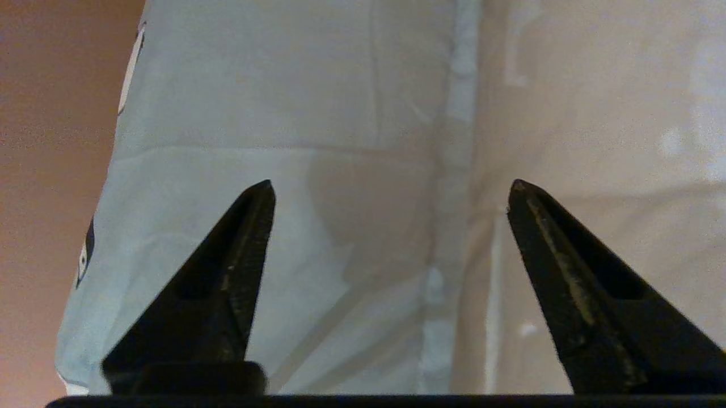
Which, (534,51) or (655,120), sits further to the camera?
(534,51)

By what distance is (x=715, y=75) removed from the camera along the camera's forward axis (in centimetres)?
19.0

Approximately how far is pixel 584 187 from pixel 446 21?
0.167 meters

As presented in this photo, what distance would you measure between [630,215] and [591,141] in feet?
0.159

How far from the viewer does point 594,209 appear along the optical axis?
0.686 feet

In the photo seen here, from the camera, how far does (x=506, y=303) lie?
0.741 feet

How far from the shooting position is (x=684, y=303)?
0.180 m

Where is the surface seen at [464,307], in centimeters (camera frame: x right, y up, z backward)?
(6.7, -6.7, -24.0)

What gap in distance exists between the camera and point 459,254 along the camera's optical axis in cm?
24.9

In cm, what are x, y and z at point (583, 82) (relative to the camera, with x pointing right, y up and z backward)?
(13.7, 7.7, -22.5)

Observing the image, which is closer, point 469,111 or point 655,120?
point 655,120

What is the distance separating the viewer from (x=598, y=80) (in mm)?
220

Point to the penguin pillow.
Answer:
(272, 142)

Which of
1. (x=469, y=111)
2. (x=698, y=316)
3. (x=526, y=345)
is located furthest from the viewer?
(x=469, y=111)

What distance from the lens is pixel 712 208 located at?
0.181 m

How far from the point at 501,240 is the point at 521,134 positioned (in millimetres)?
72

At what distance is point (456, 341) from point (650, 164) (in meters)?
0.154

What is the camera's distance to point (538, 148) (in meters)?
0.233
